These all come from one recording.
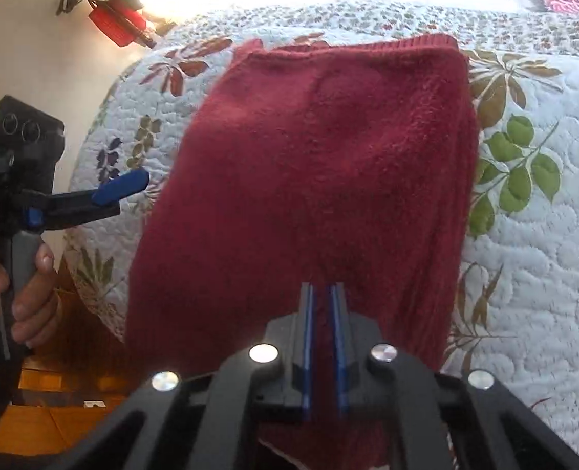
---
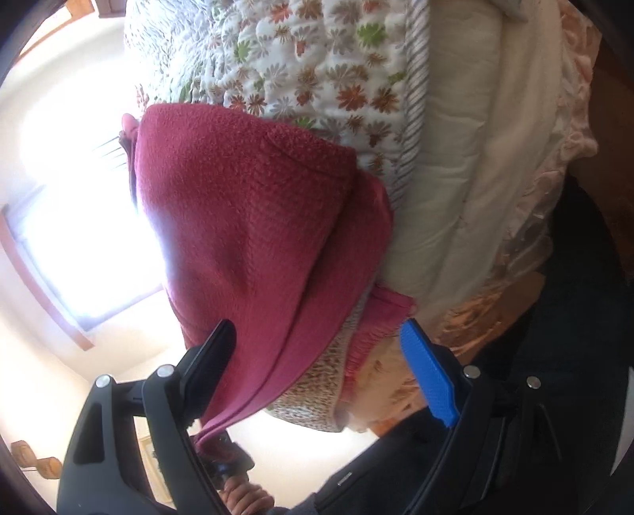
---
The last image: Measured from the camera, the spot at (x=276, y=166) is eleven centimetres away.
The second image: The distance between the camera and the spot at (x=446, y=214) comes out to eighteen centimetres.
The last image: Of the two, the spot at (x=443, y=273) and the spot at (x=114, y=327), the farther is the spot at (x=114, y=327).
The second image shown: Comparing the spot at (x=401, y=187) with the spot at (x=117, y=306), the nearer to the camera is the spot at (x=401, y=187).
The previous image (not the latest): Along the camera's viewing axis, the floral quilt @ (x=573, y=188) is fourteen centimetres out.
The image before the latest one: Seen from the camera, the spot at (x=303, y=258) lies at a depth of sixteen centimetres.
